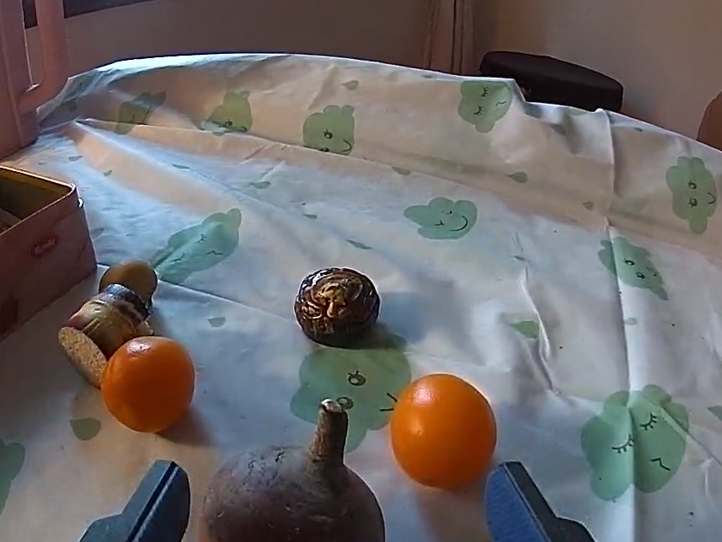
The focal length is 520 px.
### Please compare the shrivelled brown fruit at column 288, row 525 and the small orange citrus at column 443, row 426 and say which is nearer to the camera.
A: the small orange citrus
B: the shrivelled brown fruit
B: the shrivelled brown fruit

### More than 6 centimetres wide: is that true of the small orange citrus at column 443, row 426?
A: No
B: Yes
A: No

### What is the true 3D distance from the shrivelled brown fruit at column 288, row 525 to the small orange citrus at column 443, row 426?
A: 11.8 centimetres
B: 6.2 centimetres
B: 6.2 centimetres

